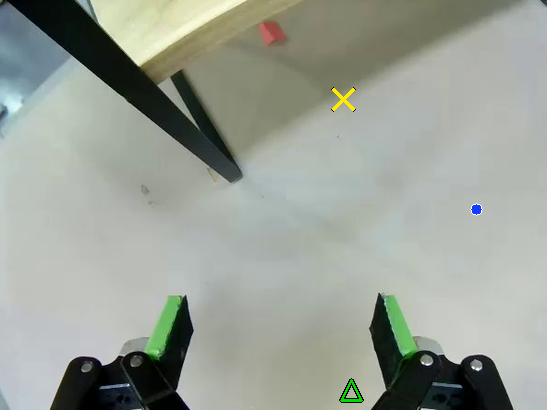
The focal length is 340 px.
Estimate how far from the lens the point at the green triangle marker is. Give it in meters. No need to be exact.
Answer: about 0.22 metres
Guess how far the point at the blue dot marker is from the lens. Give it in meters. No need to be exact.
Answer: about 0.23 metres
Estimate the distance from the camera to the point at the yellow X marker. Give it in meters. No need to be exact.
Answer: about 0.25 metres
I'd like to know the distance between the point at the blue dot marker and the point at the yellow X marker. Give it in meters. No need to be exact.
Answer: about 0.14 metres
